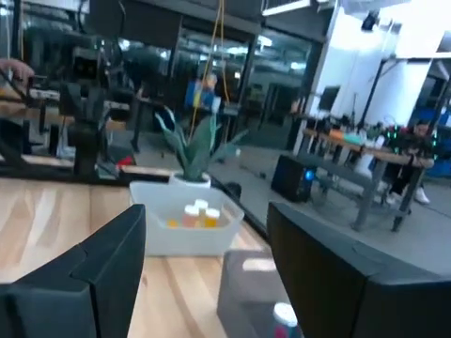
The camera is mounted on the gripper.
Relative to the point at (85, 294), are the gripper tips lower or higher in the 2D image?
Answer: higher
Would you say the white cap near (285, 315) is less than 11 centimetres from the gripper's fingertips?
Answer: no
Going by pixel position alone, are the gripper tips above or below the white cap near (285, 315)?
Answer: above
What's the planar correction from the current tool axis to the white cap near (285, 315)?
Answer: right by 9.6 centimetres, down by 20.6 centimetres
